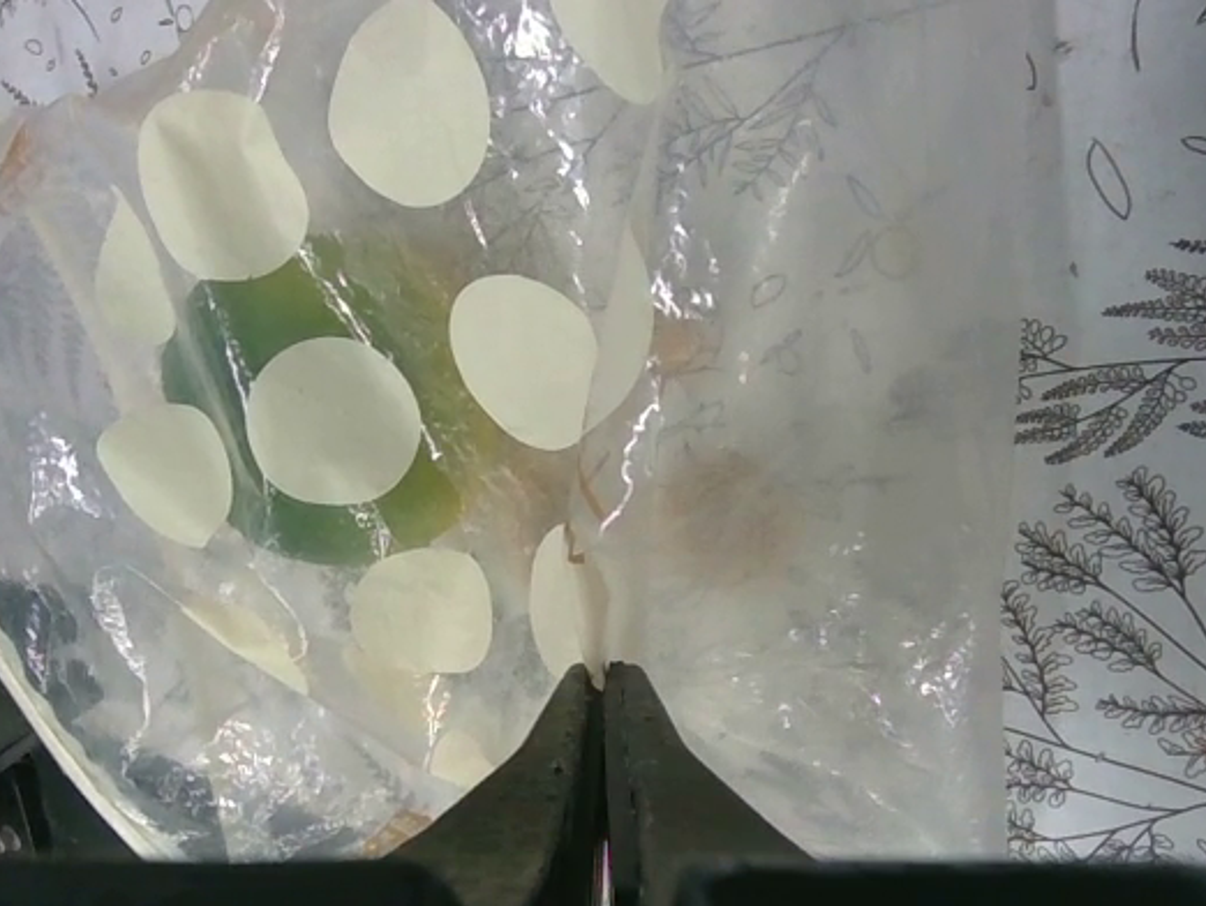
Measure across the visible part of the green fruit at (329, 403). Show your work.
True size ≈ 5.8 cm
Edge pixels: (286, 267), (379, 557)
Apparent size = √((379 − 286)² + (557 − 267)²) = 305 px
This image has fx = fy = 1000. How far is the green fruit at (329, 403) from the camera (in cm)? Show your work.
Depth = focal length × true size ÷ apparent size = 1000 × 5.8 ÷ 305 = 19.0 cm
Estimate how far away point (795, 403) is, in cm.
19.4
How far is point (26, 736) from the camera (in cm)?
25.9
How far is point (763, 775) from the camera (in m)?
0.22
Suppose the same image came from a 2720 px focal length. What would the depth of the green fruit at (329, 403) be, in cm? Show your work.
Depth = focal length × true size ÷ apparent size = 2720 × 5.8 ÷ 305 = 51.7 cm
